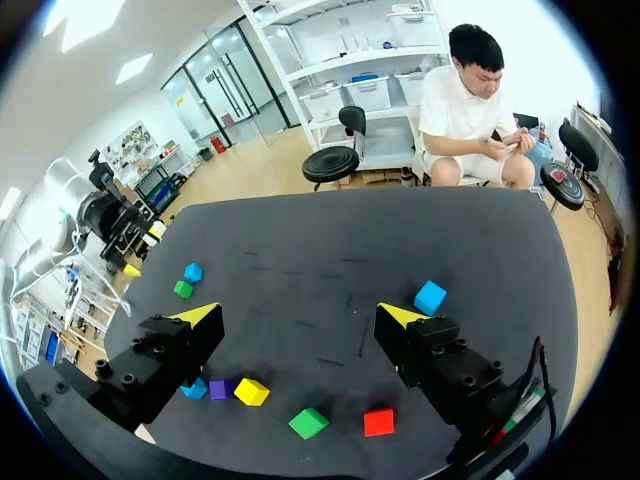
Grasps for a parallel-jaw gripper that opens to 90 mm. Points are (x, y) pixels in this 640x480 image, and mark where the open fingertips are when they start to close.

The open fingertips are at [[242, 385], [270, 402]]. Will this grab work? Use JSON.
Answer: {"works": true}

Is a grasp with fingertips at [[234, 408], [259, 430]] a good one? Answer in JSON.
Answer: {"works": false, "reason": "misses"}

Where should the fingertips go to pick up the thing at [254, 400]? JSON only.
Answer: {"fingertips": [[242, 376], [276, 399]]}

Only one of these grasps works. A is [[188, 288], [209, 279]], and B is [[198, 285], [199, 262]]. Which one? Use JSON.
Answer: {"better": "B", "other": "misses"}

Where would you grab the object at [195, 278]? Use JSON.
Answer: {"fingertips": [[186, 281], [205, 270]]}

